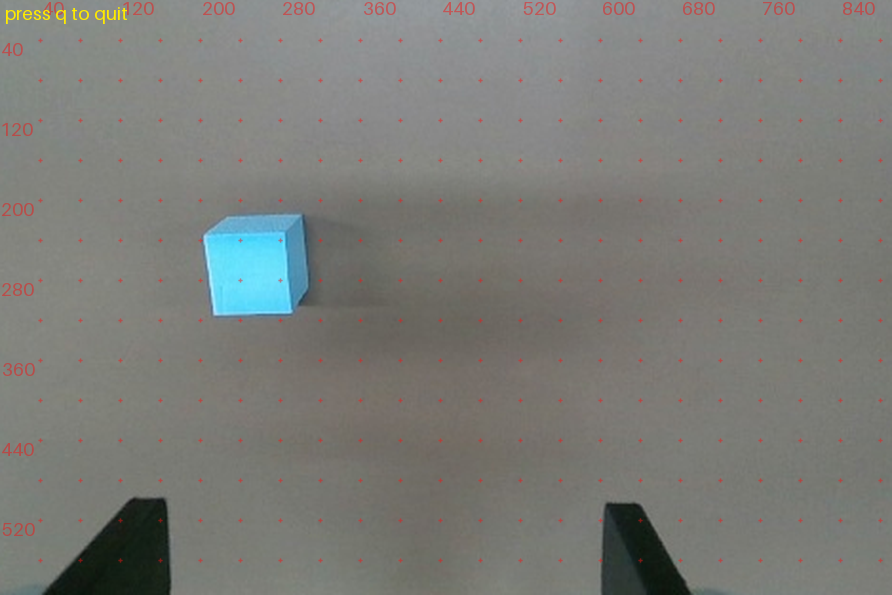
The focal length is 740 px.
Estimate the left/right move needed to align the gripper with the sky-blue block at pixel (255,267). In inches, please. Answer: left by 4.7
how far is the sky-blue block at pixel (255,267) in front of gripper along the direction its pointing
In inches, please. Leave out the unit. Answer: 14.4
